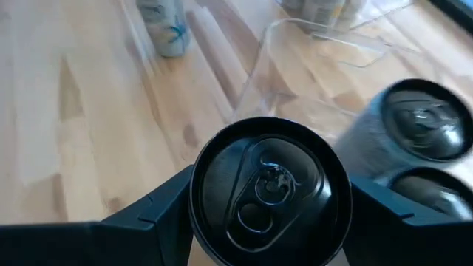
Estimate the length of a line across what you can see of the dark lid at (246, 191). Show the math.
True span ≈ 5.4 cm
Edge pixels: (190, 191), (350, 191)
Apparent span = 350 − 190 = 160 px
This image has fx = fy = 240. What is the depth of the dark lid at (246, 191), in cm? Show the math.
Depth = focal length × true span ÷ apparent span = 240 × 5.4 ÷ 160 = 8.1 cm
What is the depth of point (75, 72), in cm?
34.7
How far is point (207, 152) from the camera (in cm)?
8.6
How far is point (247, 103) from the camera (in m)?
0.327
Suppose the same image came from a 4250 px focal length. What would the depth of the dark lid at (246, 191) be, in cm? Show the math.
Depth = focal length × true span ÷ apparent span = 4250 × 5.4 ÷ 160 = 143.4 cm
